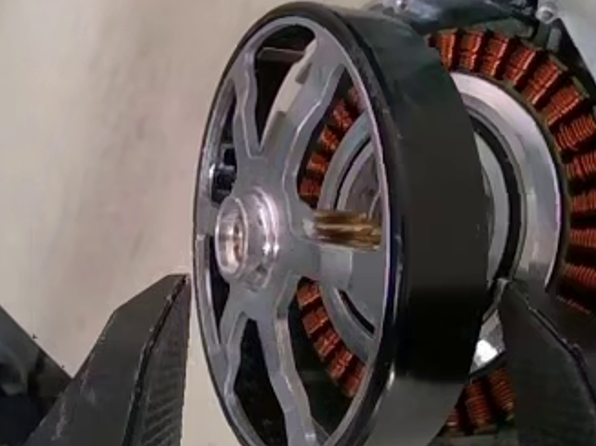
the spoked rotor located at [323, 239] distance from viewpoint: 11.1 cm
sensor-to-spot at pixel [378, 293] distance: 9.8 cm
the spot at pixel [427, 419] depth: 9.9 cm
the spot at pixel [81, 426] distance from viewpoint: 7.0 cm
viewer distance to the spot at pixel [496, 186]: 12.5 cm
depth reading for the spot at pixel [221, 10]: 25.7 cm
